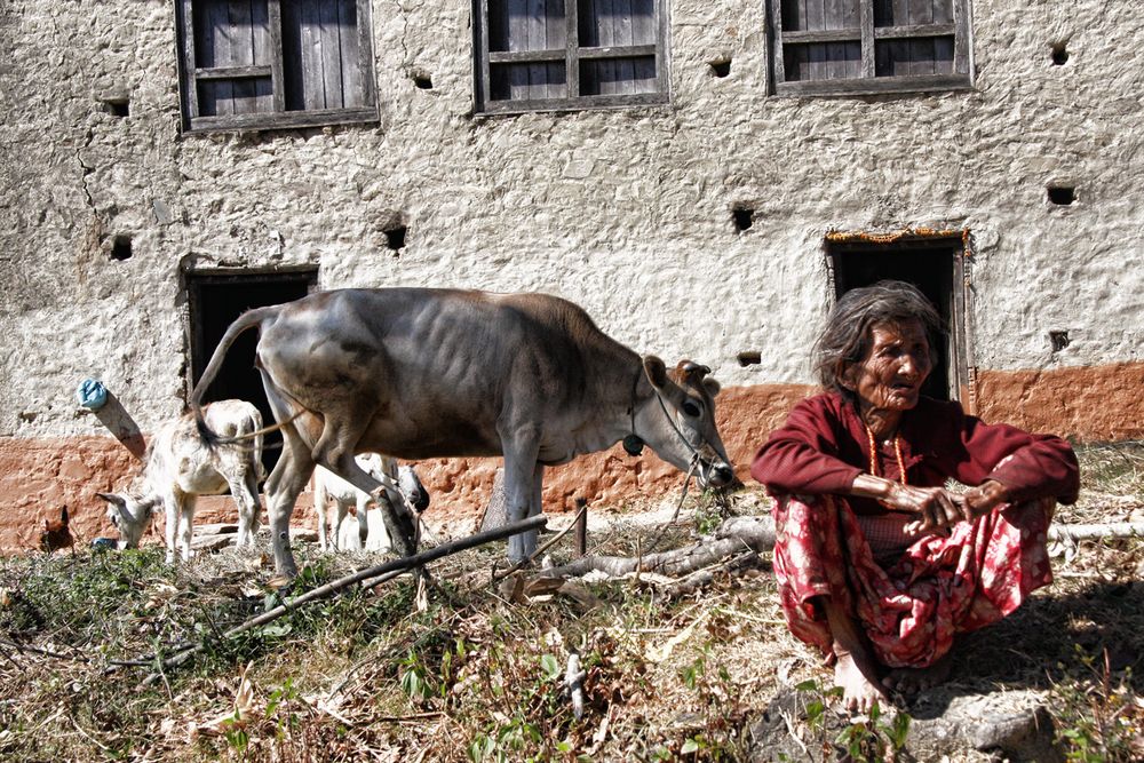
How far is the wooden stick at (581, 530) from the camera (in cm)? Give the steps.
Opposite edges: (581, 496), (580, 557)
True span ~ 31.7 cm
Apparent span = sqrt((581 - 580)**2 + (557 - 496)**2) = 61 px
Focal length ~ 1150 px
Depth = focal length * true span / apparent span = 1150 * 31.7 / 61 = 597.6 cm
